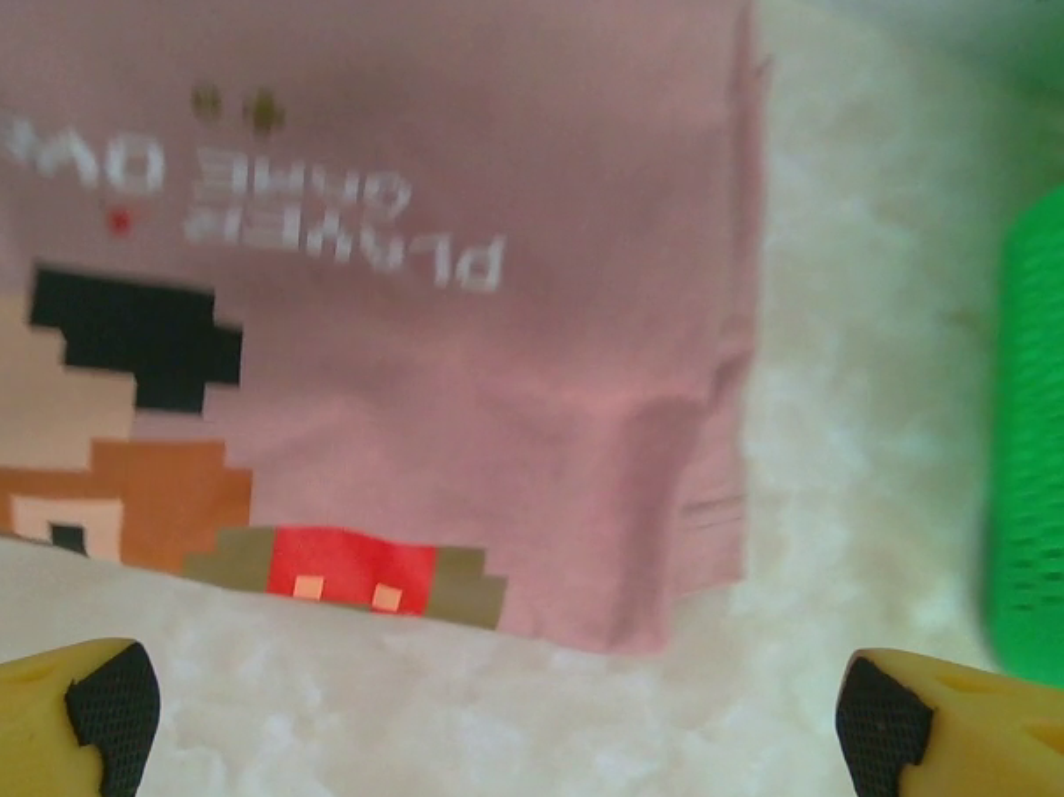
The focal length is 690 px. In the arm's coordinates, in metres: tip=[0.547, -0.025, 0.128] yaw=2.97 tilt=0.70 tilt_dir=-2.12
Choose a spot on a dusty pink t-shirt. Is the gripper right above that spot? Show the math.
Dusty pink t-shirt: at (467, 351)
Spot straight below the gripper: (390, 619)
Gap right in the image ≈ 0.017 m
Gap up in the image ≈ 0.071 m
Image right, in the arm's axes = (cos(yaw), sin(yaw)) = (cos(2.97), sin(2.97)) = (-0.985, 0.171)
Image up, in the arm's axes = (-sin(yaw), cos(yaw)) = (-0.171, -0.985)
Move = gap right * image right + gap up * image up = 0.017 * (-0.985, 0.171) + 0.071 * (-0.171, -0.985) = (-0.029, -0.067) m
Target = tip + move = (0.547, -0.025) + (-0.029, -0.067) = (0.518, -0.092) m
Distance to move = sqrt((-0.029)^2 + (-0.067)^2) = 0.073 m
Lined up (within 0.02 m)? 0.073 >= 0.02, so no
